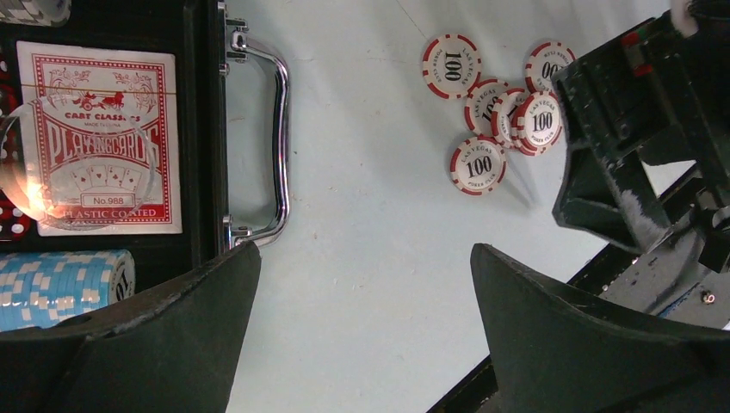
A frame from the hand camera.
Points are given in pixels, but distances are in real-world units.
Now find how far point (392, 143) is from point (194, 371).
7.0 inches
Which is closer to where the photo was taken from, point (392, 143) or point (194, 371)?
point (194, 371)
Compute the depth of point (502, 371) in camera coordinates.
4.5 inches
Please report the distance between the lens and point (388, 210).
9.6 inches
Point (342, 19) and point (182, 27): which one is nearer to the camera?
point (182, 27)
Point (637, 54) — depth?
6.4 inches
